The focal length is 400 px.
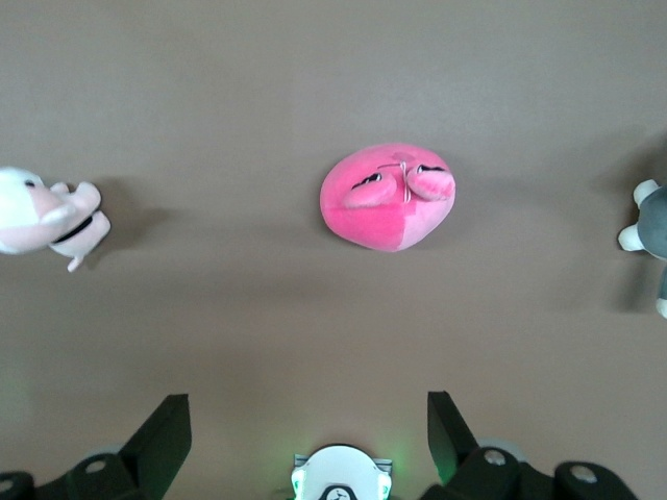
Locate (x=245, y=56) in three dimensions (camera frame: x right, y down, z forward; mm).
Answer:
(-138, -297, 611)

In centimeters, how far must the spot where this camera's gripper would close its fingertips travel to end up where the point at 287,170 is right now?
52.3

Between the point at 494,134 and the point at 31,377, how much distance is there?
93.1 centimetres

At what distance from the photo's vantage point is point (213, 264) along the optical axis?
2.260 ft

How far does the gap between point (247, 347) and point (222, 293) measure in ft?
0.356

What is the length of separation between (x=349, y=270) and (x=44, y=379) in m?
0.618

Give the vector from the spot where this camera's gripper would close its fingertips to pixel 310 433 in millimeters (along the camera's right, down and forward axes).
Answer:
(-38, 282, 590)

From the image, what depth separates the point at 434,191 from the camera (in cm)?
46.0

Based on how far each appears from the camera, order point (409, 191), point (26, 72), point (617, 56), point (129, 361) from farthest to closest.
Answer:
point (129, 361), point (26, 72), point (617, 56), point (409, 191)

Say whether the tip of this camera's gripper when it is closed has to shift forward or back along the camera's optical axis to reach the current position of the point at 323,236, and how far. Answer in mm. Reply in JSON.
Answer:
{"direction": "forward", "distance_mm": 504}

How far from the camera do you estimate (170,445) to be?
132 mm

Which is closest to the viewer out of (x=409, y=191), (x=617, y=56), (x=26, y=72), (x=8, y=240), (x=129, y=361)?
(x=409, y=191)

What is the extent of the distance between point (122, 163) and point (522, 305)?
0.705 meters

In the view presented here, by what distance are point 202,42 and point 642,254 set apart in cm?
76.9

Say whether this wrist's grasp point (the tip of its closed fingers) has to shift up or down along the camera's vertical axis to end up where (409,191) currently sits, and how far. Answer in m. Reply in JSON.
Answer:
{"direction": "up", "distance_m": 0.134}

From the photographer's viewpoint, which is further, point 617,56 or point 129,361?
point 129,361

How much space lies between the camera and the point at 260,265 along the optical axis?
68.5 centimetres

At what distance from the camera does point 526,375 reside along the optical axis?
0.702 meters

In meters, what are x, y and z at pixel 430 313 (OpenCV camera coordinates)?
(0.161, 0.104, 0.686)

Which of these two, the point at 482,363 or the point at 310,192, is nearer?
the point at 310,192

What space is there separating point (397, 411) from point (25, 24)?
0.877 metres

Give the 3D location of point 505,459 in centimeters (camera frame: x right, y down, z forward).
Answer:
(4.3, 5.3, 10.2)

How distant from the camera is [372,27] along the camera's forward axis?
592mm

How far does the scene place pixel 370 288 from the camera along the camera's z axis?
682 millimetres

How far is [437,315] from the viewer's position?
2.251ft

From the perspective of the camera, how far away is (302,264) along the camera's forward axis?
68.0 centimetres
